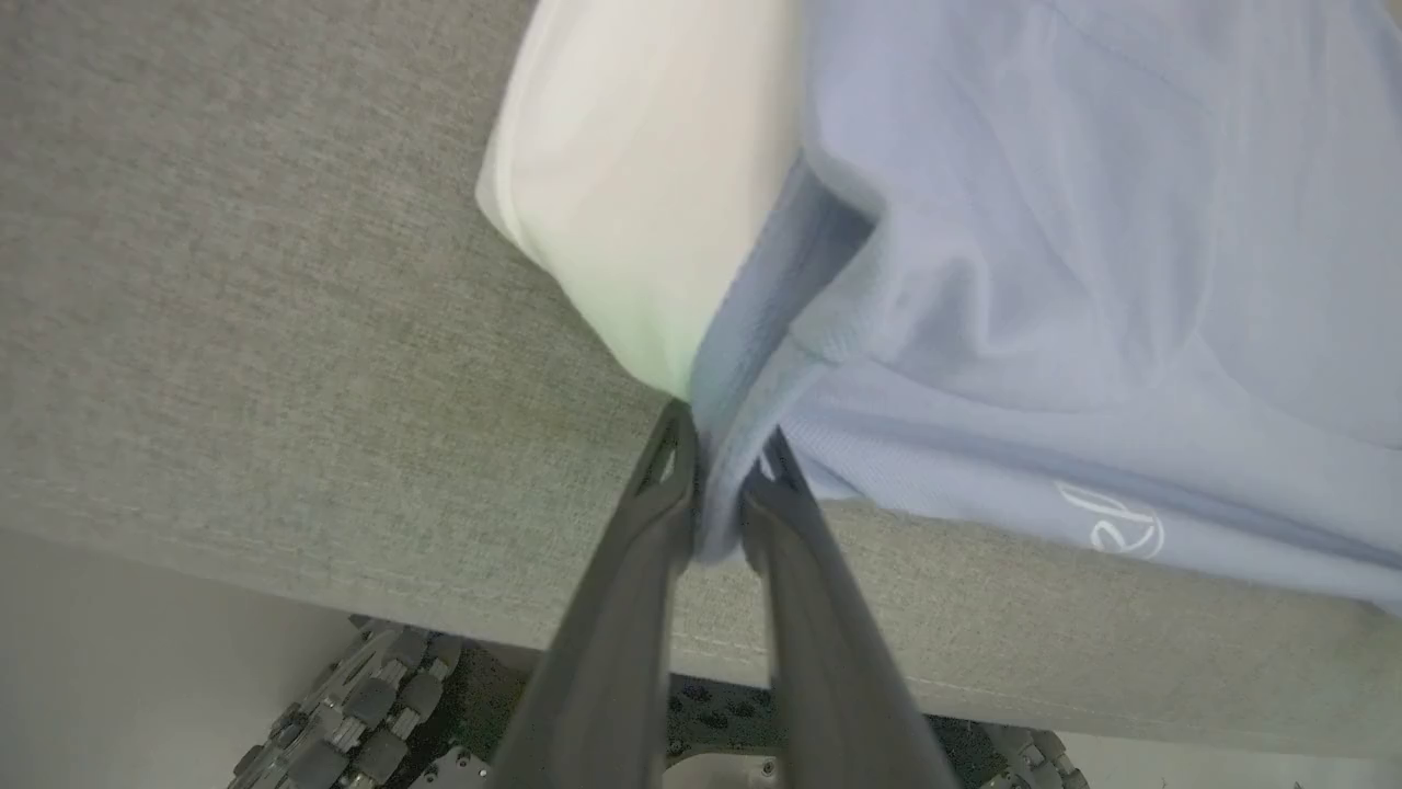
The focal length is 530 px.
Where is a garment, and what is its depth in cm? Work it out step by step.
Position in the image: (644, 138)
Opposite edges: (502, 108), (768, 210)
Size in the image = √((768 − 502)² + (210 − 108)²) = 285 px
True size ≈ 5.9 cm
Distance = focal length × true size / size in the image = 530 × 5.9 / 285 = 11.0 cm
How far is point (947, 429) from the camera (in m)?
0.140
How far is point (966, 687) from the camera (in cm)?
19.0
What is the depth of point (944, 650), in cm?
17.8
